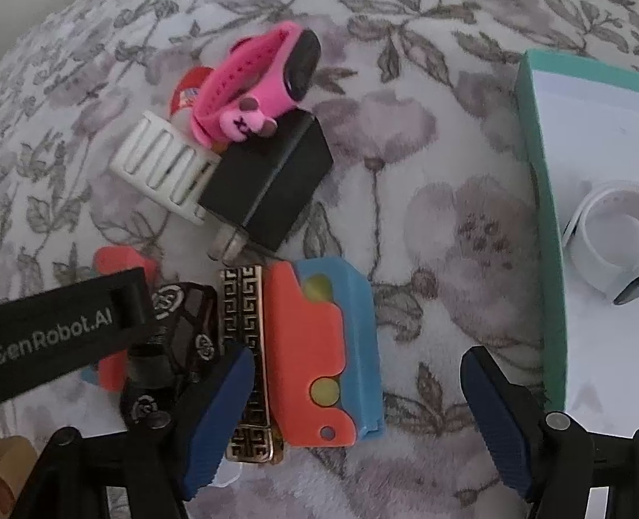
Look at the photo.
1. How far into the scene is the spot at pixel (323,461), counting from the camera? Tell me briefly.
That's 12.6 cm.
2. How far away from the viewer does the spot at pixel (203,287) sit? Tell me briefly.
Approximately 13.9 cm.
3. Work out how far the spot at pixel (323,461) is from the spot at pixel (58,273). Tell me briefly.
approx 19.4 cm
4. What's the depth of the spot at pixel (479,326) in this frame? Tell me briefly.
Estimated at 12.8 cm.
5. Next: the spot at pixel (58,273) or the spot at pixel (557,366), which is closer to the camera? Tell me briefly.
Looks like the spot at pixel (557,366).
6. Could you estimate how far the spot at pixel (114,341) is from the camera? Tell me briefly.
7.9 cm.
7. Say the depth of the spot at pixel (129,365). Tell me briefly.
The depth is 11.2 cm.
